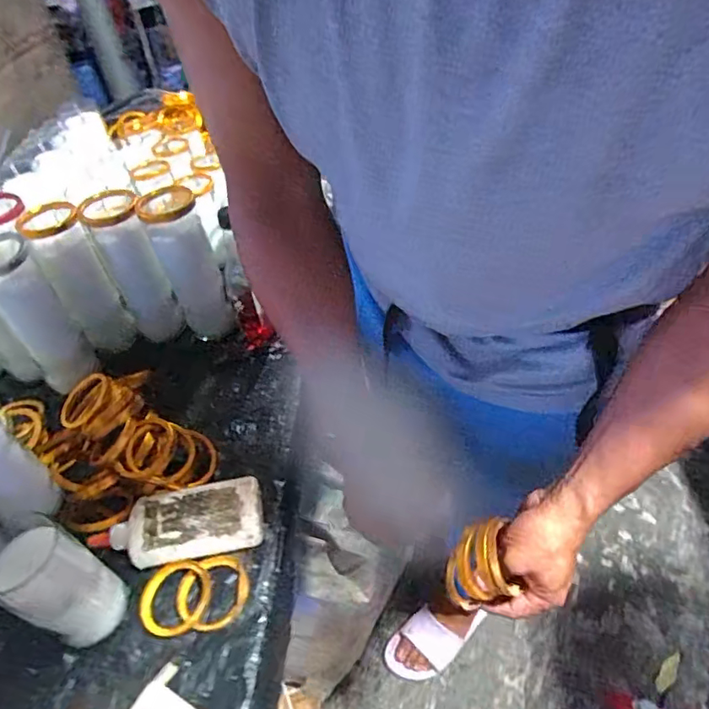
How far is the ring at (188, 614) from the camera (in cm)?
50.6
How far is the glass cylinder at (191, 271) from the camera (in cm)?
71.5
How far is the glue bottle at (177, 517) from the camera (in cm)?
55.1
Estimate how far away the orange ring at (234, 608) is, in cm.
50.9
